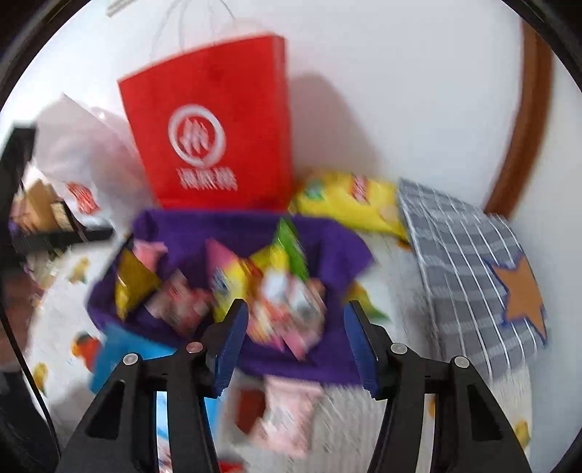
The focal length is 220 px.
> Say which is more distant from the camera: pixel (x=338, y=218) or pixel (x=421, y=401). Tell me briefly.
That's pixel (x=338, y=218).
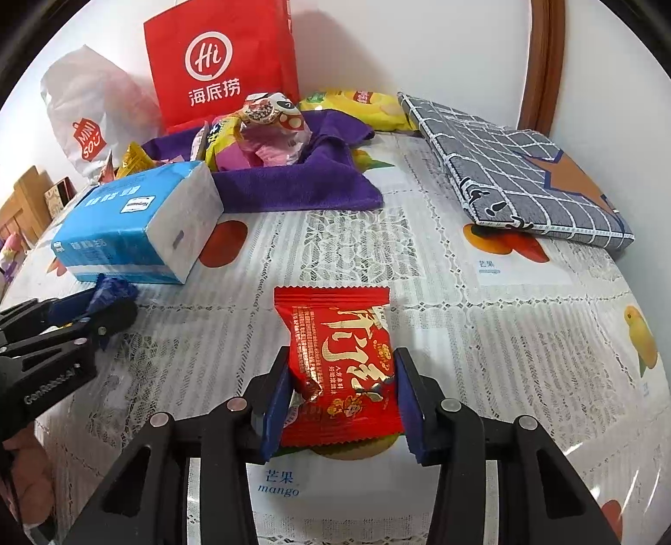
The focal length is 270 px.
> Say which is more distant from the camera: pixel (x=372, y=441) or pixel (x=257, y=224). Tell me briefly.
That's pixel (x=257, y=224).
